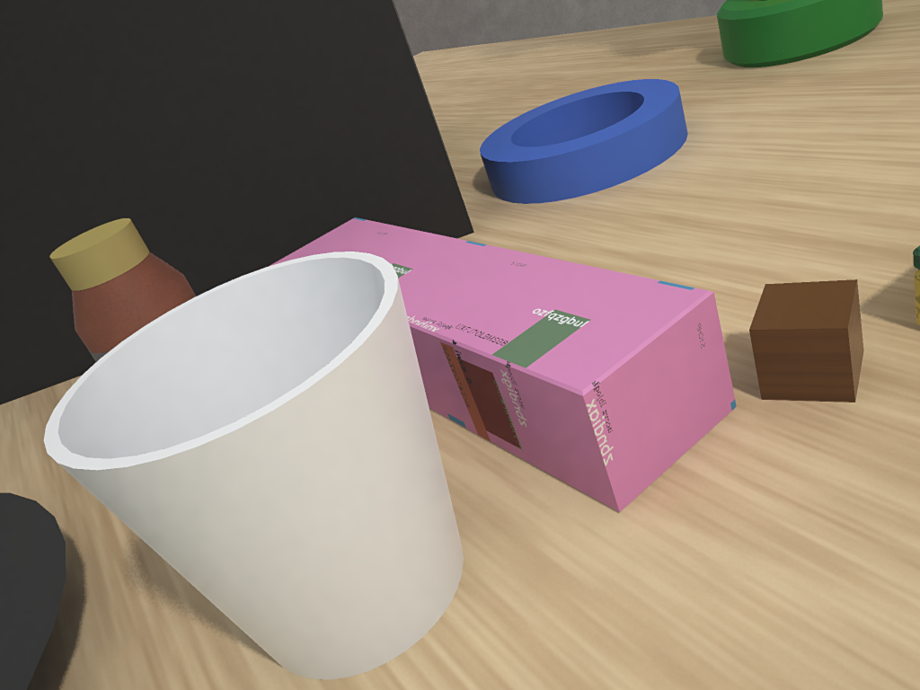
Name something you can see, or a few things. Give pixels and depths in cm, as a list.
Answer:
- cup [289, 480]: 14.2 cm

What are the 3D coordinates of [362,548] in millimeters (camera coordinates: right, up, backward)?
(-20, -43, -159)

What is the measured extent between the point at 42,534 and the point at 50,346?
0.190 m

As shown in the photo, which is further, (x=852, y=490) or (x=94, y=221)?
(x=94, y=221)

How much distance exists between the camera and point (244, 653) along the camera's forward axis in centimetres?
19.7

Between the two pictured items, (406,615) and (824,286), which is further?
(824,286)

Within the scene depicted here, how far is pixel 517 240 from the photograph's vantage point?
0.368 metres

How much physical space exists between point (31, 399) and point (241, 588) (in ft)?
1.020

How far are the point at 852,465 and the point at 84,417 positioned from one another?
18.0cm

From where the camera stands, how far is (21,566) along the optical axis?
0.238 metres

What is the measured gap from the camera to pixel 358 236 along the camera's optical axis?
327 millimetres

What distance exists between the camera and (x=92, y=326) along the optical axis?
0.267 meters

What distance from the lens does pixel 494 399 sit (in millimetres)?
217

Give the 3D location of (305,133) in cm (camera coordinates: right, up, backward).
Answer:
(-7.4, 10.2, -36.5)

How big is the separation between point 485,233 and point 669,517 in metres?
0.229

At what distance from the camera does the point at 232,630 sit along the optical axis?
0.677 feet

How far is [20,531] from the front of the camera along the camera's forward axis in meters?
0.252
